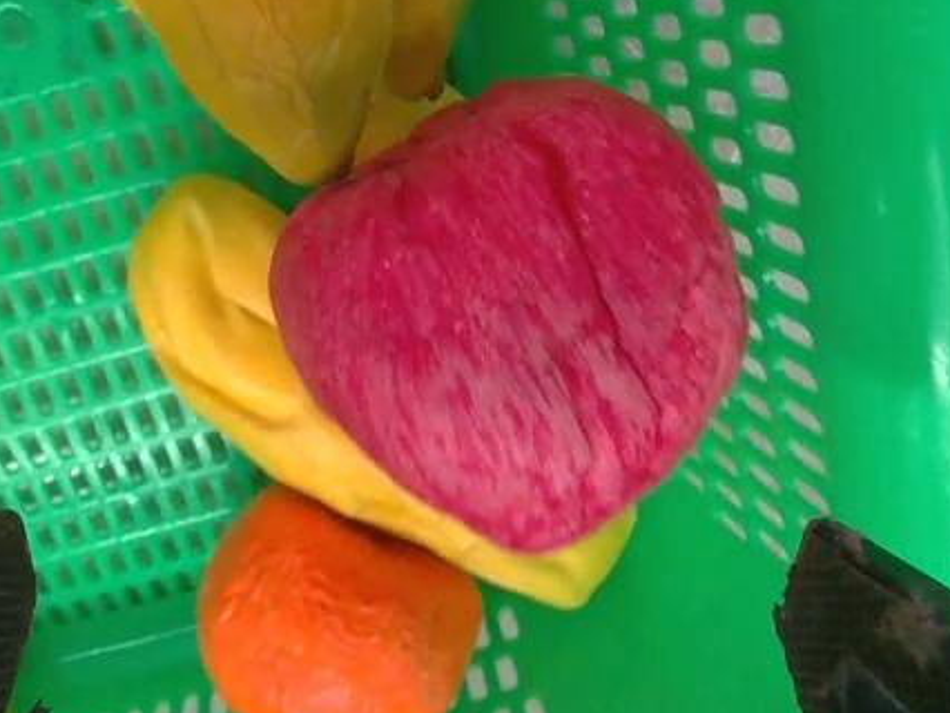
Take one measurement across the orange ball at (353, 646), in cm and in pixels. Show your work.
Real span ≈ 5.4 cm
Edges: (205, 581), (455, 692)
Span in pixels = √((455 - 205)² + (692 - 581)²) = 274 px
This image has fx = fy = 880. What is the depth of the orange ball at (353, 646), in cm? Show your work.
Distance = focal length × real span / span in pixels = 880 × 5.4 / 274 = 17.3 cm
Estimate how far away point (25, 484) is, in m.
0.206
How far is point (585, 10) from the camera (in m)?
0.161
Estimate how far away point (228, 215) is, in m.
0.160
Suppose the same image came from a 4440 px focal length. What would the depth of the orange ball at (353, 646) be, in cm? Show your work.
Distance = focal length × real span / span in pixels = 4440 × 5.4 / 274 = 87.5 cm
